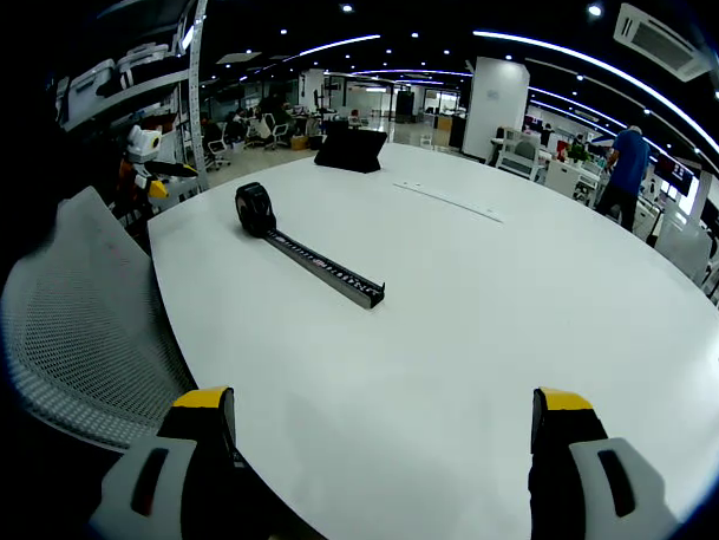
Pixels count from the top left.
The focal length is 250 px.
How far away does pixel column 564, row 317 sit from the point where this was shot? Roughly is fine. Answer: 26 cm.
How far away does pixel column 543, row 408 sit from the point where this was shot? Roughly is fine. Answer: 7 cm.
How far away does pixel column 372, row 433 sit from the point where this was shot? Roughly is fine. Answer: 18 cm.
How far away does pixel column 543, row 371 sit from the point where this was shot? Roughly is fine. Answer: 21 cm.
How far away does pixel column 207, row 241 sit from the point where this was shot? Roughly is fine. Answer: 41 cm.
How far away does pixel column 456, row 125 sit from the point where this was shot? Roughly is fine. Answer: 485 cm.
